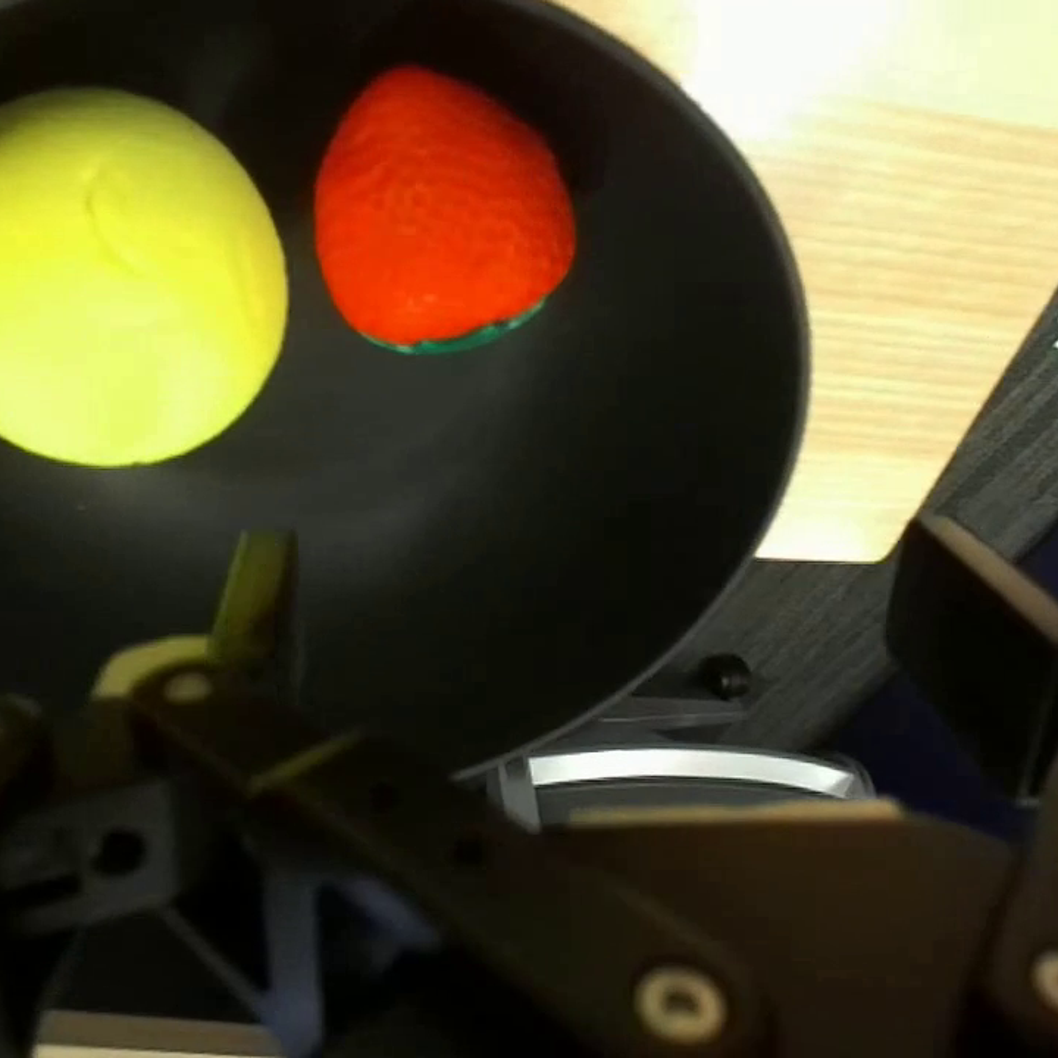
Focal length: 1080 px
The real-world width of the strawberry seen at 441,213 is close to 0.042m.
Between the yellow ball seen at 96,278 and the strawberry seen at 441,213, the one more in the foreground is the yellow ball.
